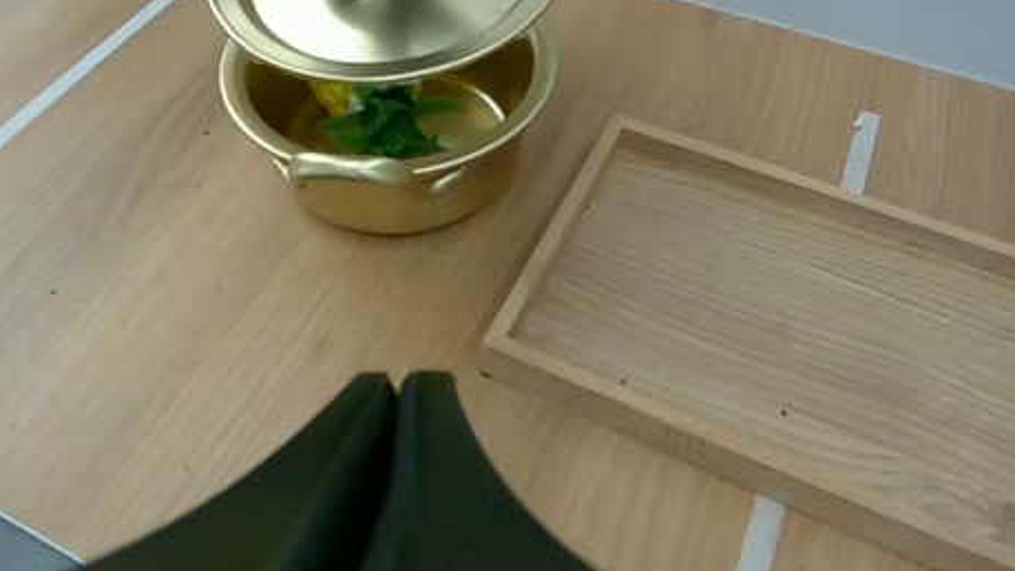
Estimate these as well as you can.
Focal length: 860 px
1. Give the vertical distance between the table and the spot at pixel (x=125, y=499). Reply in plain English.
Measured up from the table, the spot at pixel (x=125, y=499) is at 0.0cm.
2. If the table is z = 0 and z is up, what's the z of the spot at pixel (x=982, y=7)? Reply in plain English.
Measured up from the table, the spot at pixel (x=982, y=7) is at 4.8cm.
